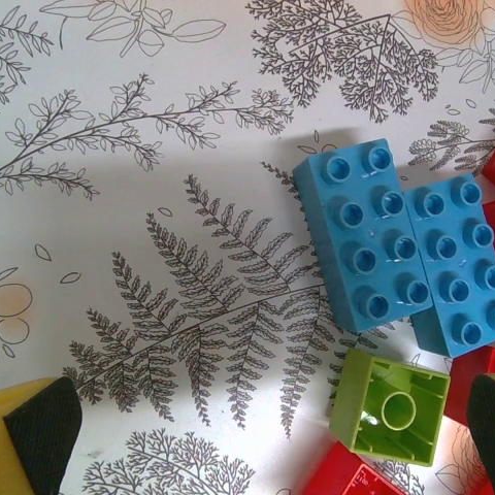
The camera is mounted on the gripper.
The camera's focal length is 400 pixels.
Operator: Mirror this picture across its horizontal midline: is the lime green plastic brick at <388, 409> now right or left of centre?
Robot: Right.
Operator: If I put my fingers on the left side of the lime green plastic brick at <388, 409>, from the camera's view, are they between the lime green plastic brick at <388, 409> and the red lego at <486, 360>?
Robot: No.
